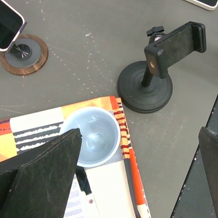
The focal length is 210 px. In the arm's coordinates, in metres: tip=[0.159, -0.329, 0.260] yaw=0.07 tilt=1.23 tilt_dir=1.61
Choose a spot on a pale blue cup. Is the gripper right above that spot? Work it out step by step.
Pale blue cup: pixel (90, 136)
Spot straight below the gripper: (131, 162)
Offset right in the picture ≈ -0.071 m
Offset up in the picture ≈ 0.043 m
Picture right, in the arm's axes = (cos(yaw), sin(yaw)) = (cos(0.07), sin(0.07)) = (0.998, 0.070)
Picture up, in the arm's axes = (-sin(yaw), cos(yaw)) = (-0.070, 0.998)
Move = offset right × picture right + offset up × picture up = -0.071 × (0.998, 0.070) + 0.043 × (-0.070, 0.998) = (-0.074, 0.038) m
Target = tip + move = (0.159, -0.329) + (-0.074, 0.038) = (0.085, -0.291) m
Length of the move = √((-0.074)² + 0.038²) = 0.083 m
Lined up (within 0.02 m)? 0.083 ≥ 0.02, so no
